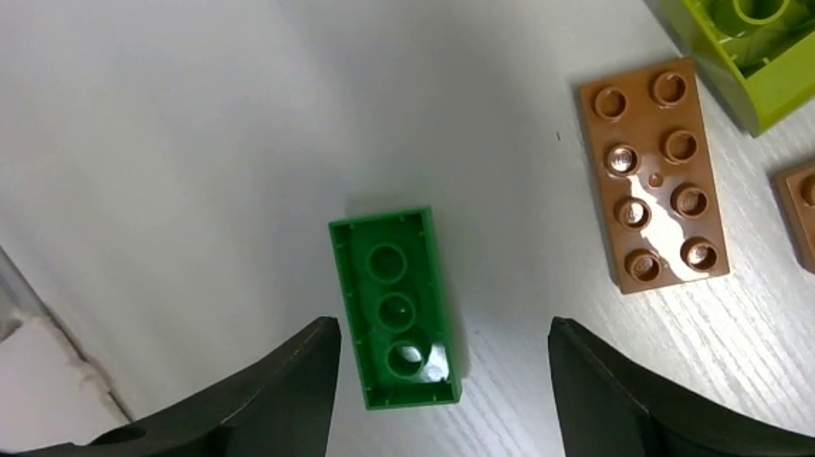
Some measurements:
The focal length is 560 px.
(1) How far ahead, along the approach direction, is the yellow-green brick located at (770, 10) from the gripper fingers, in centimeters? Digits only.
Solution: 5
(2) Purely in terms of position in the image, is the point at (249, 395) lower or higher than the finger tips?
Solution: Lower.
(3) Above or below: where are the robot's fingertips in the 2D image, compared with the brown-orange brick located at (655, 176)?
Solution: Below.
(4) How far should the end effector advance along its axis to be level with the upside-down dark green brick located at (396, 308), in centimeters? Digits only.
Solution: 2
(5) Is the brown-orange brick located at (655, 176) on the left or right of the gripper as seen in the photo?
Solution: right
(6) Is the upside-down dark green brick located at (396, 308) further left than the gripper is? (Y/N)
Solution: Y.
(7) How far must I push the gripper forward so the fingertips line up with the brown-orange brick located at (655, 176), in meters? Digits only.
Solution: 0.04
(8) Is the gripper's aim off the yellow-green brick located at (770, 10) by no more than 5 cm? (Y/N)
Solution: N.
